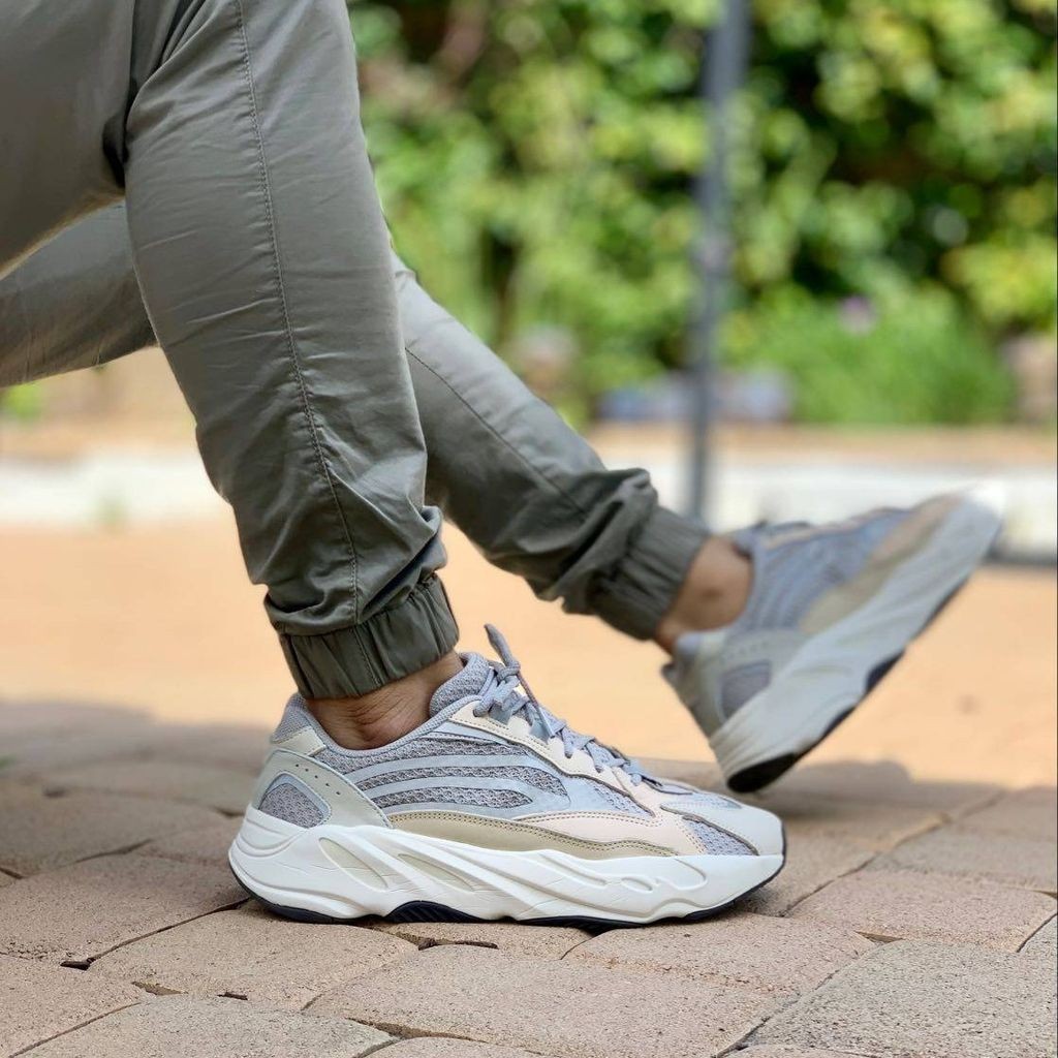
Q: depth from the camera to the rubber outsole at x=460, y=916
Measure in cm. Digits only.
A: 137.1
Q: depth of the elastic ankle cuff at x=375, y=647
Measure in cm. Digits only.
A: 134.6
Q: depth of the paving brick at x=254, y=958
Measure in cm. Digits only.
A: 130.0
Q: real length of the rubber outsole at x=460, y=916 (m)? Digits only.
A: 0.295
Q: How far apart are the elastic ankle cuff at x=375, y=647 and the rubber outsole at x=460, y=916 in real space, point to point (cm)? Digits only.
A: 16.0
